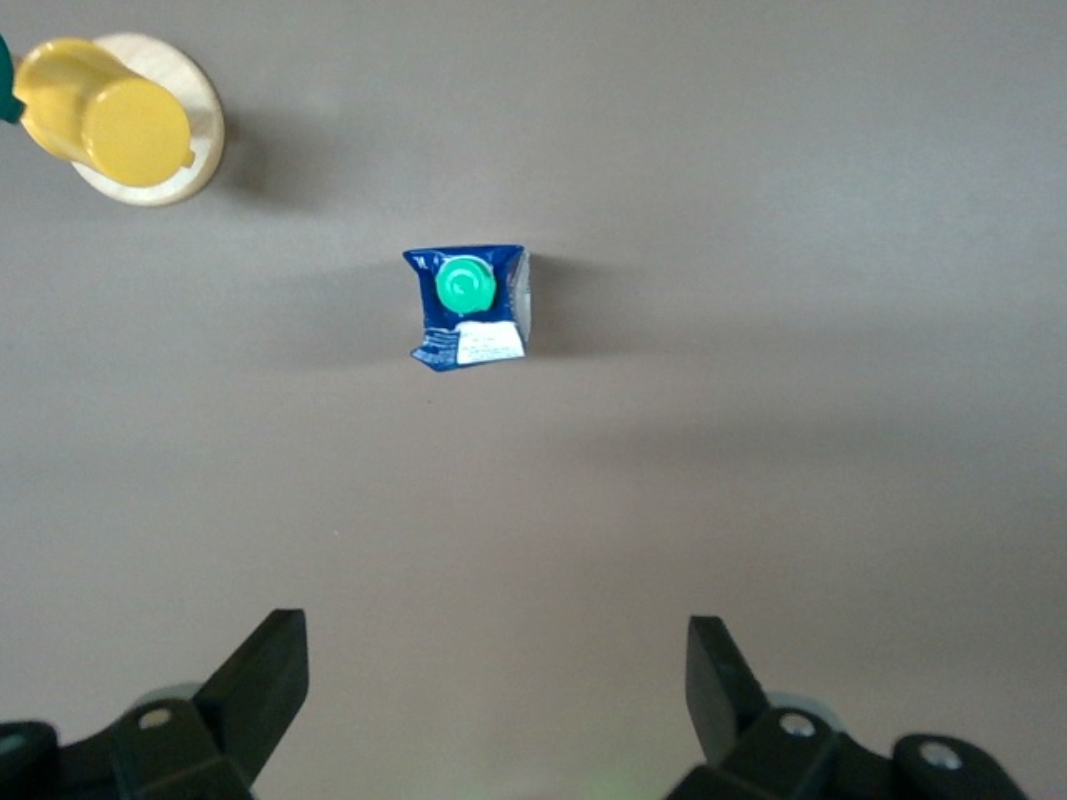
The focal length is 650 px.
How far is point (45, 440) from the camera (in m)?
0.584
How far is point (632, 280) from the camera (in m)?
0.563
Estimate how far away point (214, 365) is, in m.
0.574
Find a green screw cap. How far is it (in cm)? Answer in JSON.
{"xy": [464, 279], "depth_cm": 36.2}
